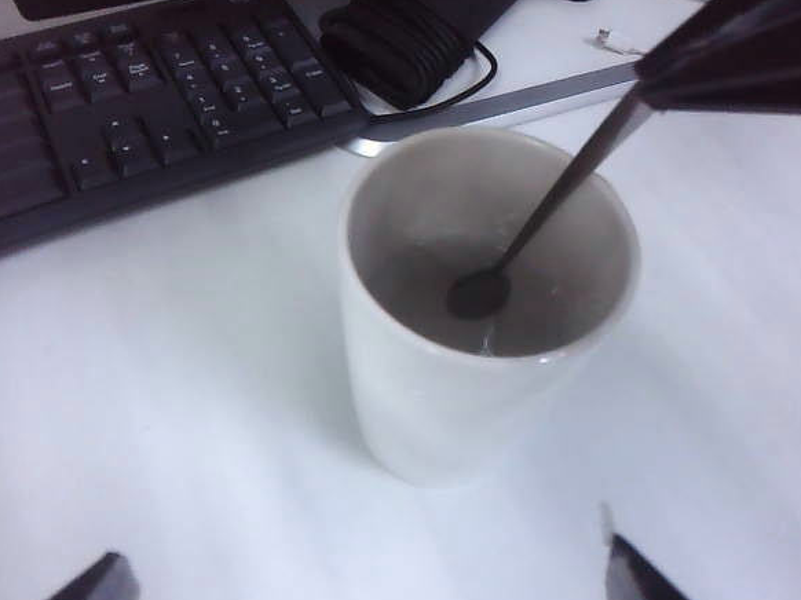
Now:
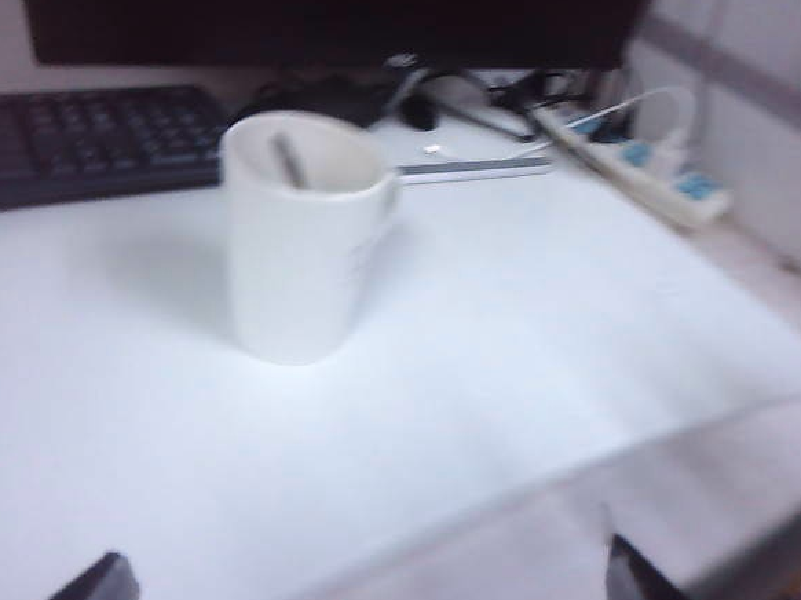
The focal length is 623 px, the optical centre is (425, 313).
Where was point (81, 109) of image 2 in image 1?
[110, 59]
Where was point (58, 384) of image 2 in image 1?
[134, 567]
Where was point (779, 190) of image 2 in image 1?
out of view
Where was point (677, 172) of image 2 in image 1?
out of view
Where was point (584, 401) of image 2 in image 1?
out of view
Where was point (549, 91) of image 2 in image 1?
out of view
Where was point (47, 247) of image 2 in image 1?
[94, 306]
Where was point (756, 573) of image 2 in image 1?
out of view
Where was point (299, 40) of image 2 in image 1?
out of view
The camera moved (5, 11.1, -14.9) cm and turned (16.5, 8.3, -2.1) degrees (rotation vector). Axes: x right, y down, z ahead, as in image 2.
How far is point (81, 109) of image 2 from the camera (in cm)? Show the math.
In image 1: (110, 59)
Lens distortion: small
With the camera's turn undone = (110, 59) rotated by (-16.5, -8.3, 2.1) degrees = (24, 226)
Parallax in y = 226 - 109 = 117 px
Pixels from centre = 226 - 313 = -87 px
Depth = (focal length * move down - pixels from centre * move ahead) / parallax = (623 * 11.1 - (-87) * (-14.9)) / 117 = (6915.3 - 1296.3) / 117 = 5619 / 117 = 48.0 cm
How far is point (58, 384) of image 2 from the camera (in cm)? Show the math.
In image 1: (134, 567)
Lens distortion: small
With the camera's turn undone = (134, 567) rotated by (-16.5, -8.3, 2.1) degrees = (-74, 836)
Parallax in y = 836 - 384 = 452 px
Pixels from centre = 836 - 313 = 523 px
Depth = (focal length * move down - pixels from centre * move ahead) / parallax = (623 * 11.1 - 523 * (-14.9)) / 452 = (6915.3 - (-7792.7)) / 452 = 14708 / 452 = 32.5 cm
